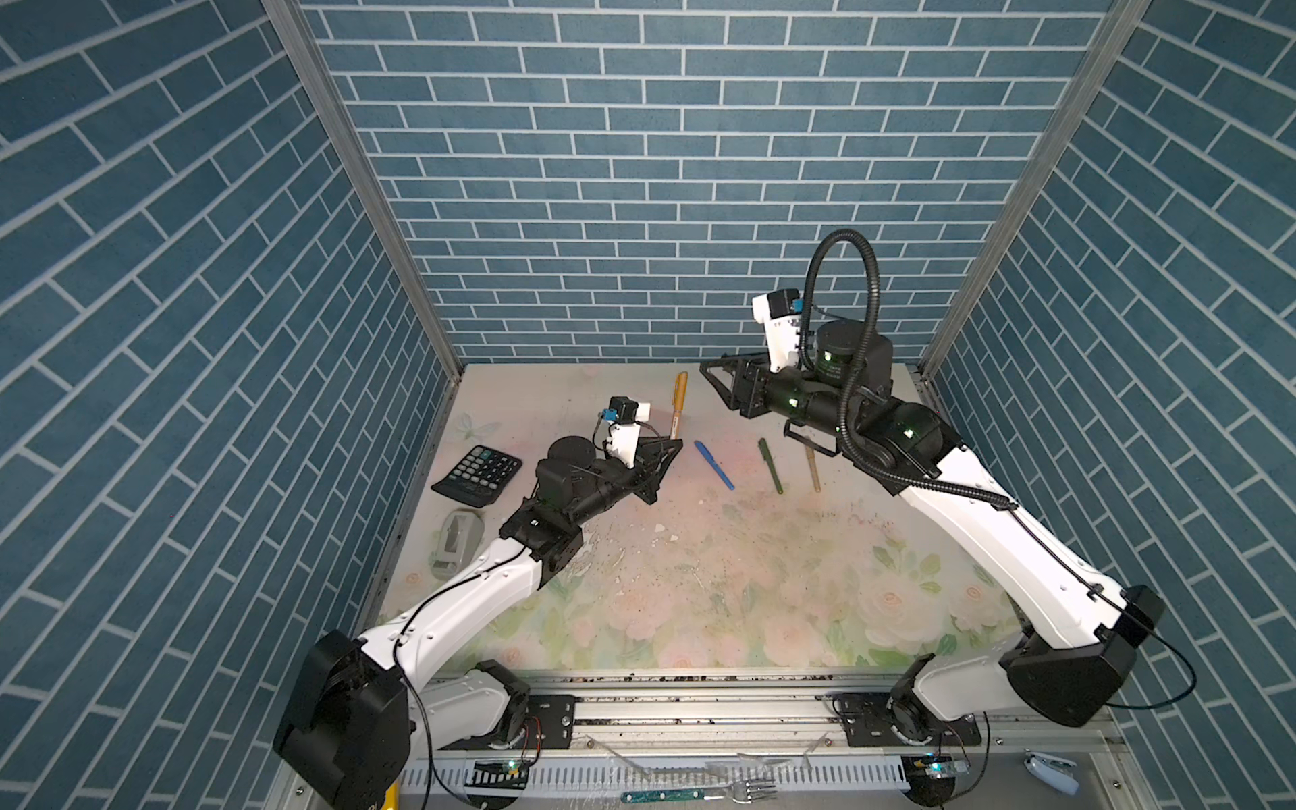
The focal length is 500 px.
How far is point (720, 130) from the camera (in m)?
0.843
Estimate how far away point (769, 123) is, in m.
0.835
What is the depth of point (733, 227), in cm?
98.2
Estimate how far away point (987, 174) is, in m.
0.912
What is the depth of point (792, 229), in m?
0.987
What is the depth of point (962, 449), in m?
0.472
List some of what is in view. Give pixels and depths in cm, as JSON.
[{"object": "blue pen cap", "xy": [703, 449], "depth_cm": 107.8}, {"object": "green pen", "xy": [765, 450], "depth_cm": 107.3}, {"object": "tan pen", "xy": [809, 446], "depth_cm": 55.0}, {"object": "black calculator", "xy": [479, 478], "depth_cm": 100.7}]
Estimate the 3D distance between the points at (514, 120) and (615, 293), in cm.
37.7
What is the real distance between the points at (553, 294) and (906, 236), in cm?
74.9
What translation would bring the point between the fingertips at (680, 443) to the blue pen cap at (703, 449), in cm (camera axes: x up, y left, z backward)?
-3.4, -5.4, -33.1
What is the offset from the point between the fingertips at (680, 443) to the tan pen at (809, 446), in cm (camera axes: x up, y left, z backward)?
0.9, -14.1, 19.7
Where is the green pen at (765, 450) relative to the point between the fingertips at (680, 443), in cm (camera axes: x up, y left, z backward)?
-3.5, -18.8, -32.6
